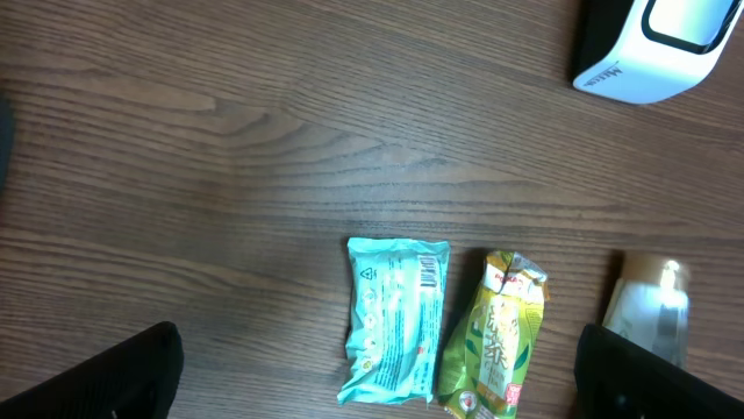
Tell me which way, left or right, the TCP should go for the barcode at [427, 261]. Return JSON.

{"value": "right"}

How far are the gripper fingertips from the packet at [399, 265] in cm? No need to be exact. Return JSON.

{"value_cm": 19}

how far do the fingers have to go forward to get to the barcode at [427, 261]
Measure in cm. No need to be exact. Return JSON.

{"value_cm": 18}

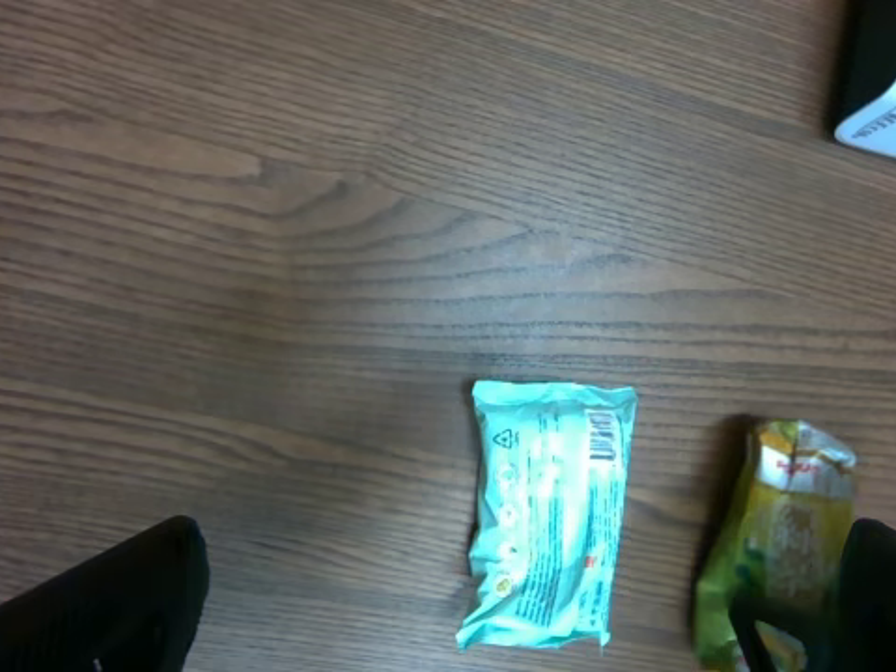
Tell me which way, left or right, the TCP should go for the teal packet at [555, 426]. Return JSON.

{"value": "right"}

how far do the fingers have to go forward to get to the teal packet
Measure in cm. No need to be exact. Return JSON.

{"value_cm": 17}

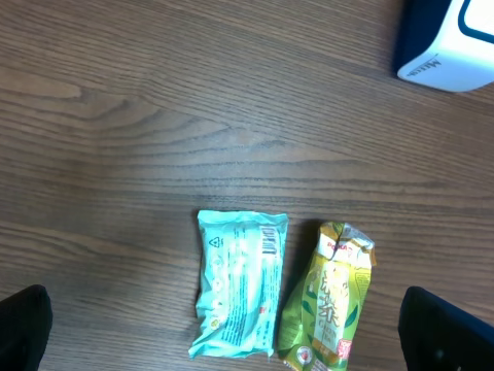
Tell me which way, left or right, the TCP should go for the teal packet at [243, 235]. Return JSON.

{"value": "right"}

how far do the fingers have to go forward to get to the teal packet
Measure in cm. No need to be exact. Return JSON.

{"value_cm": 17}

